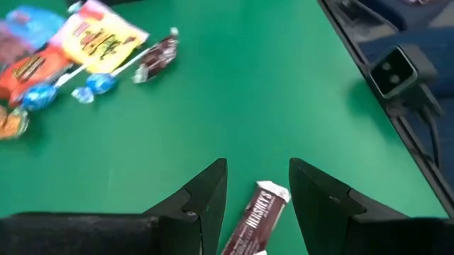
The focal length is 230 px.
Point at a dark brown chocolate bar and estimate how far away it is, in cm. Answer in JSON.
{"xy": [257, 216], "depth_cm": 18.7}
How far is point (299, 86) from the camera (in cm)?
26.7
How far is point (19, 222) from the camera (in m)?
0.036
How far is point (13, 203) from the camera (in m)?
0.179
